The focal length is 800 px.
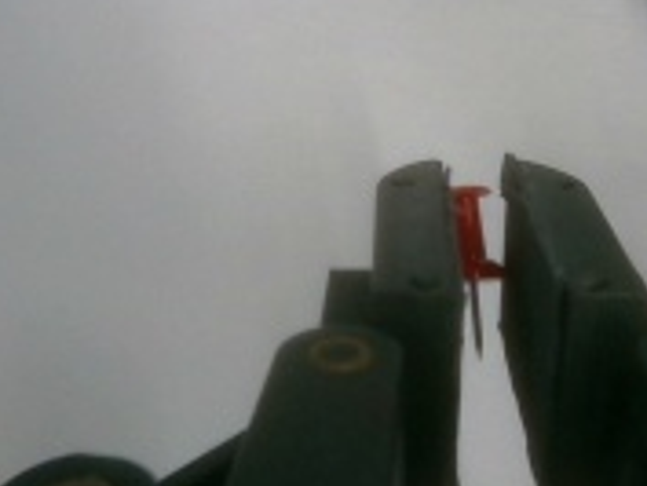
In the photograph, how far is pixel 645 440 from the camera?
65 millimetres

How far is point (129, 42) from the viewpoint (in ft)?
0.528

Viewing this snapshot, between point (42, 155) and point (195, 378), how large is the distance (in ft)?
0.175

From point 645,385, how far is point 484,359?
89mm

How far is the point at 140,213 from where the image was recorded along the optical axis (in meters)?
0.160

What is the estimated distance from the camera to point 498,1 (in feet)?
0.507

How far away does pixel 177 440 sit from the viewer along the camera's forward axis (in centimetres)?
15.9

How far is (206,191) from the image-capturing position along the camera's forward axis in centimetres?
15.9

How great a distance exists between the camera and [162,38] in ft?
0.526

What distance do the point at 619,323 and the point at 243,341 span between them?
0.098 meters

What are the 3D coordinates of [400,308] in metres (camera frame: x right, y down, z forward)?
(0.007, 0.006, 0.074)

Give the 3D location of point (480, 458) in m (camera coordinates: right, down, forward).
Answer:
(0.030, 0.041, 0.153)

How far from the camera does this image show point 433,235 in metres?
0.080

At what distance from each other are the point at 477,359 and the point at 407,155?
4.2 centimetres

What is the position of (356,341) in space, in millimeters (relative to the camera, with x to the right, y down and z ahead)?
(3, 9, 71)

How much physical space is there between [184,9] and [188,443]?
8.5 cm

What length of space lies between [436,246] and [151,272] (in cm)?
9.2

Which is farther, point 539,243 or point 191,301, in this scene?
point 191,301

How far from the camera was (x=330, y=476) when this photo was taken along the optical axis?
0.056 metres

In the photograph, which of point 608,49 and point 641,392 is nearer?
point 641,392

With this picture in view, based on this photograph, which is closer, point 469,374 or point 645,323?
point 645,323
